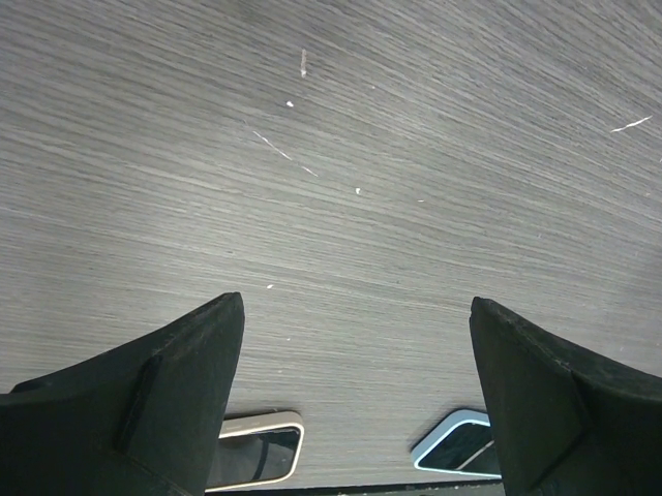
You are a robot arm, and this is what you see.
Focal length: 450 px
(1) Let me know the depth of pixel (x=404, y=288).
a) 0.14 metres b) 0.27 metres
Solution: b) 0.27 metres
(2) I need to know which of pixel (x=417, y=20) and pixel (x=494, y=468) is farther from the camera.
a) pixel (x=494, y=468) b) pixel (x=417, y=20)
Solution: a) pixel (x=494, y=468)
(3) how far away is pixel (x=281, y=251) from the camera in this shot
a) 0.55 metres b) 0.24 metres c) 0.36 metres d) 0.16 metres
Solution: b) 0.24 metres
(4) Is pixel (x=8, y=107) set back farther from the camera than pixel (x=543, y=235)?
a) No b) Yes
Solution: a) No
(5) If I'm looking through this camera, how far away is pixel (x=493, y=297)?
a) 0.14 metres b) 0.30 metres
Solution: b) 0.30 metres
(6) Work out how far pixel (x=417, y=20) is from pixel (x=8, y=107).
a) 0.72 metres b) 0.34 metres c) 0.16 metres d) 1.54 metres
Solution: c) 0.16 metres
